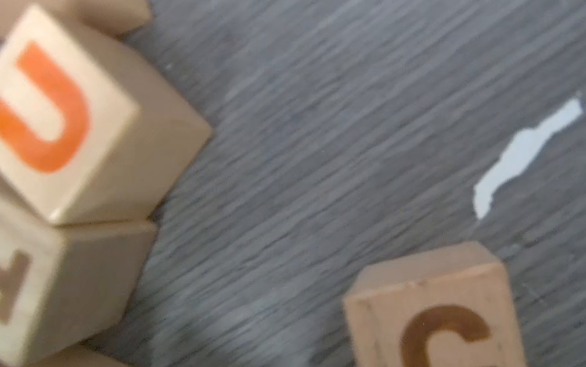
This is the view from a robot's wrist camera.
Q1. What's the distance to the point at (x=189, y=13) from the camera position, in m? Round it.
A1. 0.11 m

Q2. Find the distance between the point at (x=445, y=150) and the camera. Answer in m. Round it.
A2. 0.09 m

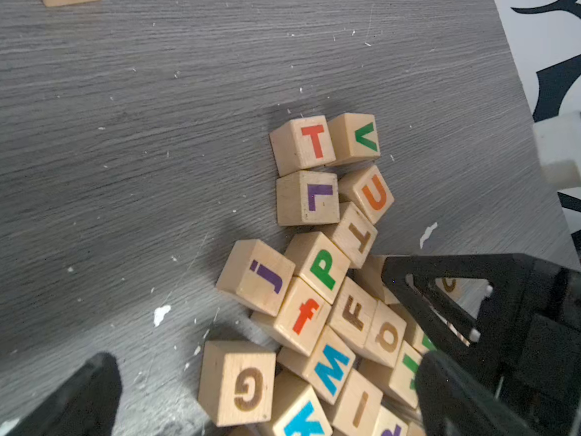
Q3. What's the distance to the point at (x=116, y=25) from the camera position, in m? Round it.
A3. 0.18 m

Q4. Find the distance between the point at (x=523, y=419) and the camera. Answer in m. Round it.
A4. 0.14 m

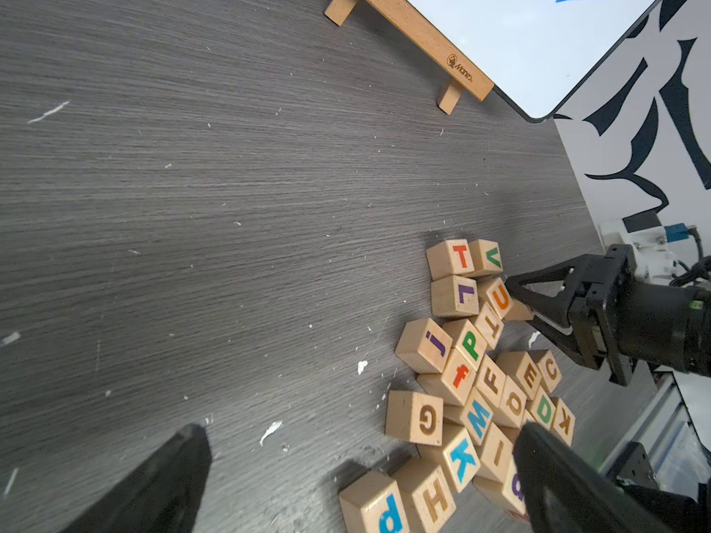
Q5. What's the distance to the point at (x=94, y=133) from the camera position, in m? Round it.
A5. 0.19 m

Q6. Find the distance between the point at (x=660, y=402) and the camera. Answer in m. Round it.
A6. 0.51 m

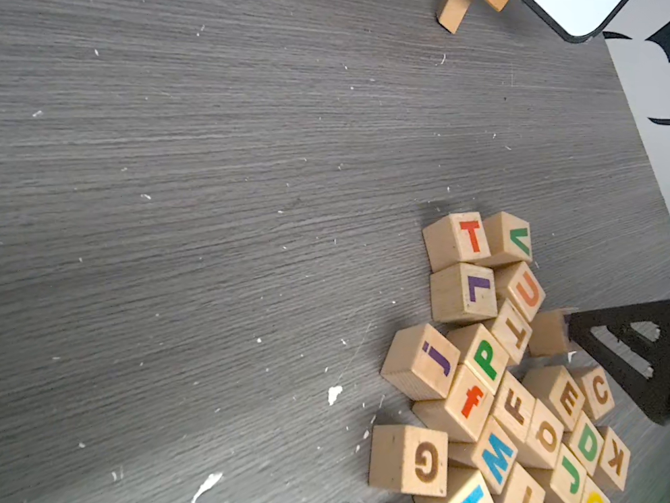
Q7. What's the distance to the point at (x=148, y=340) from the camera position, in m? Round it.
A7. 0.20 m

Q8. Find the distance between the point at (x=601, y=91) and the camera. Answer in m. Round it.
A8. 0.55 m

